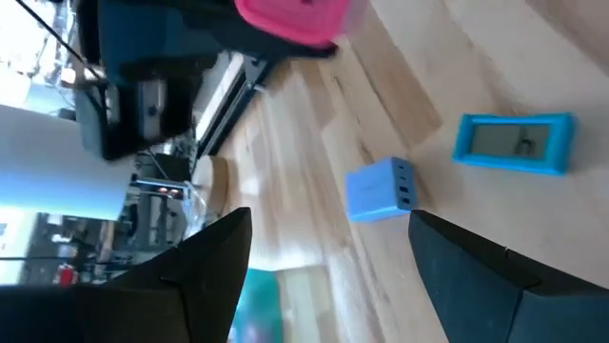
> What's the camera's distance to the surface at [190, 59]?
13.4 centimetres
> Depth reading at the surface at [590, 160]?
17.0 centimetres
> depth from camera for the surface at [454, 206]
23.0 centimetres
